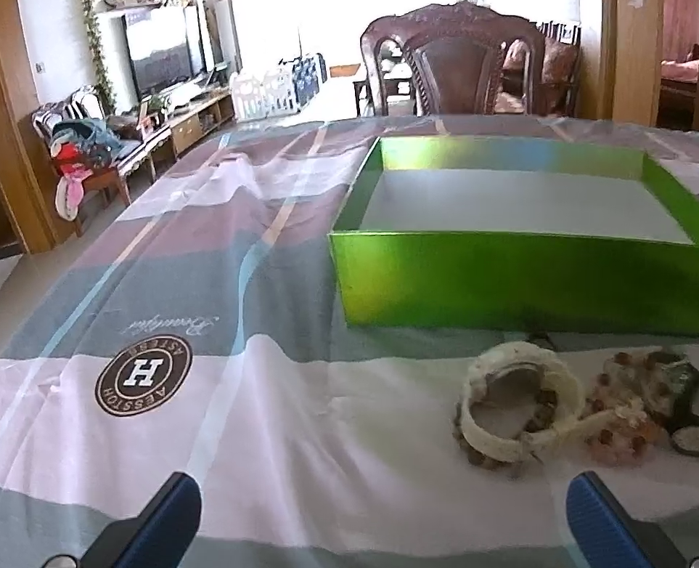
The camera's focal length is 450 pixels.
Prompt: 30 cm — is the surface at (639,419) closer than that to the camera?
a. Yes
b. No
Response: a.

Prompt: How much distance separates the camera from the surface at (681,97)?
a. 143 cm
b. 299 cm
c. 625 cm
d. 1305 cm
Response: b.

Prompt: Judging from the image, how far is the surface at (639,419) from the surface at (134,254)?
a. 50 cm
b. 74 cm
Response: a.

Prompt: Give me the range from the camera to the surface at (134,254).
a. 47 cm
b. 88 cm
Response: a.

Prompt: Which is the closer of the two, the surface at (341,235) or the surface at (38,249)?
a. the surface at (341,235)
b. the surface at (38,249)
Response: a.

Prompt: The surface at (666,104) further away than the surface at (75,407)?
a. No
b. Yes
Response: b.

